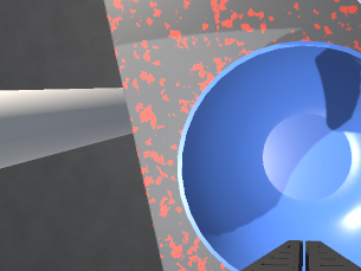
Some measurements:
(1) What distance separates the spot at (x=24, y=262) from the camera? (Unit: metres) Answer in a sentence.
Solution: From where the picture was taken, the spot at (x=24, y=262) is about 1.221 metres away.
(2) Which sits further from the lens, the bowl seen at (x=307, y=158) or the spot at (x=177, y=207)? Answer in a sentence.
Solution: Looking at the spot at (x=177, y=207) and the bowl seen at (x=307, y=158), the one further back is the spot at (x=177, y=207).
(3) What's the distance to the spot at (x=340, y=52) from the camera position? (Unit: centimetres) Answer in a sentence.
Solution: The z-distance from the camera to the spot at (x=340, y=52) is 21.3 centimetres.
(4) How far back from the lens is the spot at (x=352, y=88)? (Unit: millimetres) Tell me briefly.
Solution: The depth of the spot at (x=352, y=88) is 239 millimetres.
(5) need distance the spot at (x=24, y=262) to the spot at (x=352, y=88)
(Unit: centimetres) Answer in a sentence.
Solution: The estimated distance from the spot at (x=352, y=88) to the spot at (x=24, y=262) is 116.8 centimetres.
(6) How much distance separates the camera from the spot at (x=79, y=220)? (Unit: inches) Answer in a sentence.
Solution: The spot at (x=79, y=220) has a depth from the camera of 45.0 inches.
